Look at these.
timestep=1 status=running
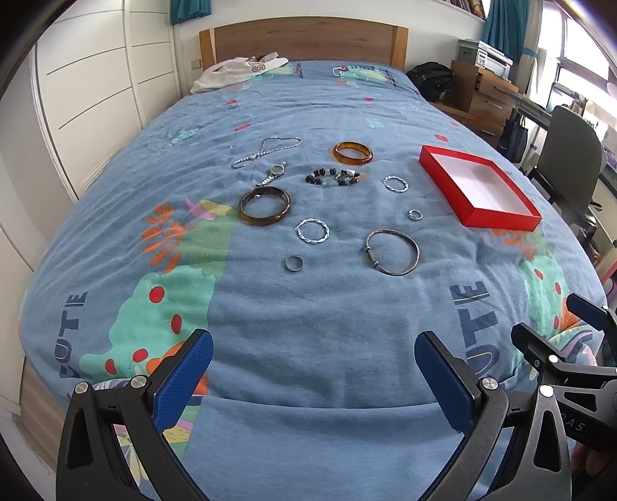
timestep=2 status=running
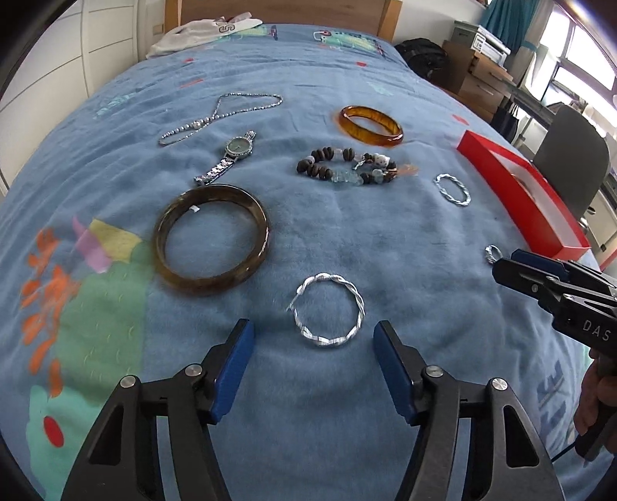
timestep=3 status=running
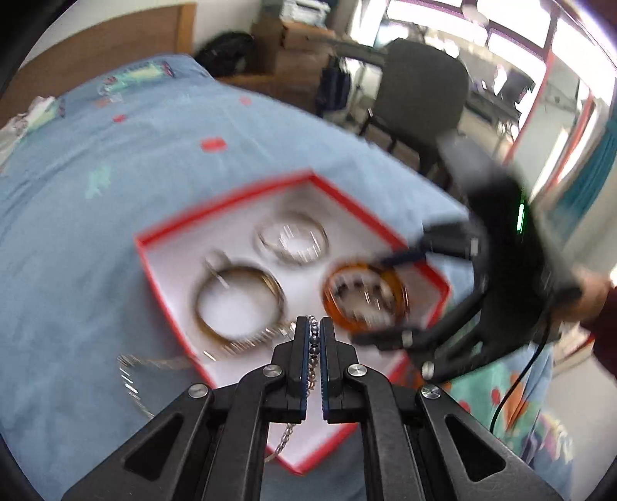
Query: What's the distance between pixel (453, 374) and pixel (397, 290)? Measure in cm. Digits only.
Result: 11
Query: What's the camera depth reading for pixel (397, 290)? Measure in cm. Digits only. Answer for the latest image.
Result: 21
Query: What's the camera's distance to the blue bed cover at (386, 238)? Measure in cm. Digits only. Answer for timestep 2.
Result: 15
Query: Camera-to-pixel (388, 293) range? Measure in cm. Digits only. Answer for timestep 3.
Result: 21
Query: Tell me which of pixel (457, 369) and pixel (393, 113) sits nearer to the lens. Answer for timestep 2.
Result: pixel (457, 369)
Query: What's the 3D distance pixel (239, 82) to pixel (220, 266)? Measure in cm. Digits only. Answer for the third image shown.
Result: 145
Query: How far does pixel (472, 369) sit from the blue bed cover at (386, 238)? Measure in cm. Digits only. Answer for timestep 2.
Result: 10
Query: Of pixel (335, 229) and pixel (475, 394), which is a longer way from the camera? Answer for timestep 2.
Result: pixel (335, 229)
